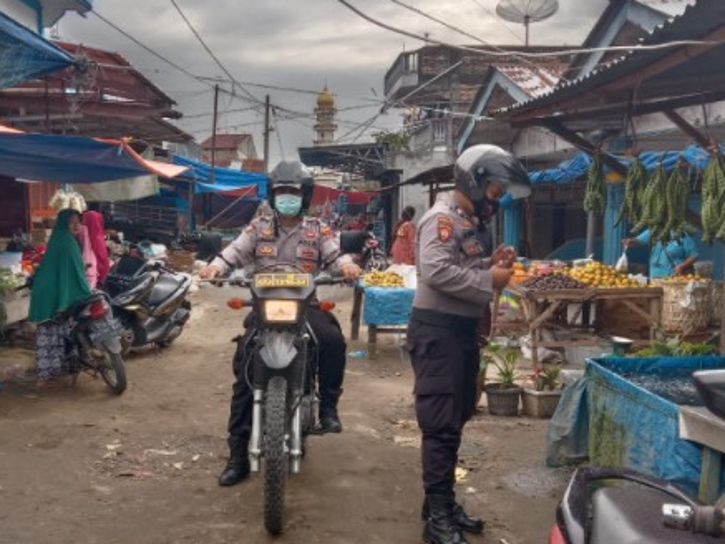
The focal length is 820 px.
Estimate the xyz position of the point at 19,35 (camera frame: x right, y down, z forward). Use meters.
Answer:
(-1.93, -1.33, 4.50)

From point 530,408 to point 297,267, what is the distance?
10.6 feet

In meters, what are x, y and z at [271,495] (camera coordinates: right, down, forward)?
(-0.48, 1.17, 4.25)

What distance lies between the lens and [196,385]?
8.43m

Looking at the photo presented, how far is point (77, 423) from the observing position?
6.66m

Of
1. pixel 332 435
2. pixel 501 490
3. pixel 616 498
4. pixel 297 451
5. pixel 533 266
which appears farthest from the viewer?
pixel 533 266

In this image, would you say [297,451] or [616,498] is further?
[297,451]

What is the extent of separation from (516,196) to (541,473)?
2.27 metres

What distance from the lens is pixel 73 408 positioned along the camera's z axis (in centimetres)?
715

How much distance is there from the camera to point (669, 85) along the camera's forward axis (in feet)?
20.4

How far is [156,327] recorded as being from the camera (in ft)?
32.3

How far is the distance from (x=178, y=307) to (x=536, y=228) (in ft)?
39.6

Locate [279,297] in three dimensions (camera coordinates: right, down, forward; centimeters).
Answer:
(-47, 14, 457)

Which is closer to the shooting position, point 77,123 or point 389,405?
point 389,405

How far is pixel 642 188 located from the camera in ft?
20.9

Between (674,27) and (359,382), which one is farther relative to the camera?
(359,382)

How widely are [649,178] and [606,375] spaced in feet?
6.66

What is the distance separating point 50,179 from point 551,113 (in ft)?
19.3

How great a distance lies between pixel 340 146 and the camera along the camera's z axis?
3102 centimetres

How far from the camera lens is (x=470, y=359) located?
443 centimetres

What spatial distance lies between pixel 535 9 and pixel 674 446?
466 inches

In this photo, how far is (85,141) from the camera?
303 inches

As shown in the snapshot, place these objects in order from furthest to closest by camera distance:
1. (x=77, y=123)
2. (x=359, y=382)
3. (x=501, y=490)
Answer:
(x=77, y=123) → (x=359, y=382) → (x=501, y=490)
